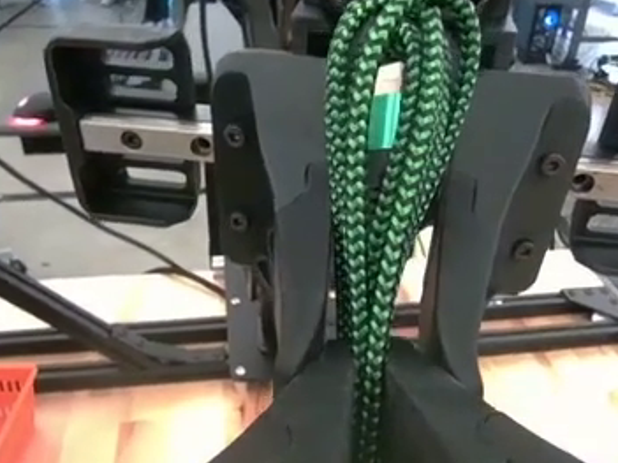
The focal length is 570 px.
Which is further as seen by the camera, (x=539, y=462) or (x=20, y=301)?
(x=20, y=301)

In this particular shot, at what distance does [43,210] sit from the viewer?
247.0cm

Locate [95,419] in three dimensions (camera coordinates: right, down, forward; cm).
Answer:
(-19.2, 17.0, 50.5)

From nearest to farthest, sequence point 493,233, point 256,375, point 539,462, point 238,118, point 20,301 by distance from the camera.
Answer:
point 539,462 → point 493,233 → point 238,118 → point 20,301 → point 256,375

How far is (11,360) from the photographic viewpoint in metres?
0.551

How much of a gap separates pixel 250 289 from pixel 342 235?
507 mm

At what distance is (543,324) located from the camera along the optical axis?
623 mm

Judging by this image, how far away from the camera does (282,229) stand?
112 mm

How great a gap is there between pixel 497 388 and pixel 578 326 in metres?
0.134

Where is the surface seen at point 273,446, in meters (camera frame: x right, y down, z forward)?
(-0.004, 0.024, 0.063)

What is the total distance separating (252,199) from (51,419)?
45.2cm

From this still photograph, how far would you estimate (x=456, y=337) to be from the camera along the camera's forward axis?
3.77 inches

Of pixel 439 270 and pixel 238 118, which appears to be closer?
pixel 439 270

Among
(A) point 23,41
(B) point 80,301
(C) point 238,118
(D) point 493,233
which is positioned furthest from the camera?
(A) point 23,41

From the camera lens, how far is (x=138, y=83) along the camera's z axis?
16.9 centimetres

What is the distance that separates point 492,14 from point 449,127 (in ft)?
0.179

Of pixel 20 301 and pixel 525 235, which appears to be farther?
pixel 20 301

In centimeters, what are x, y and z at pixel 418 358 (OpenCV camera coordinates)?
(1.8, 2.1, 9.3)

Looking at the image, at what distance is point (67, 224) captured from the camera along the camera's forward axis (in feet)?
7.793

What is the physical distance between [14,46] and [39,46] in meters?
0.233

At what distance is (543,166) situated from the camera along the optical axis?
0.133m

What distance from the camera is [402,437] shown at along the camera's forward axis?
0.087m

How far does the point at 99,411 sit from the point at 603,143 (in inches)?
19.17
